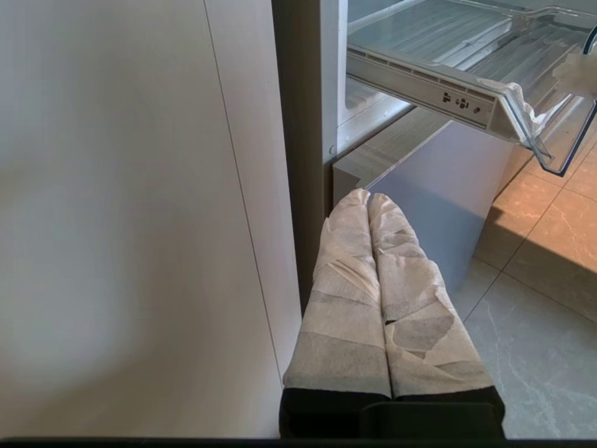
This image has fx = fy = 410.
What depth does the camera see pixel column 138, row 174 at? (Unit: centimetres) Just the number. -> 32.9
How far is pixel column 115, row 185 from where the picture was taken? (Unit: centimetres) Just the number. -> 31.9
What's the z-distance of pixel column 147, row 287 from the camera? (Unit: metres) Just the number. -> 0.395
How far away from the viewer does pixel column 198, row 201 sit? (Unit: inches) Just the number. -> 15.3
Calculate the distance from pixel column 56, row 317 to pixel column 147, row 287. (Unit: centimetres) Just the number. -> 7.6
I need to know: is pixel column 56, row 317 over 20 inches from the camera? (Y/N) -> N
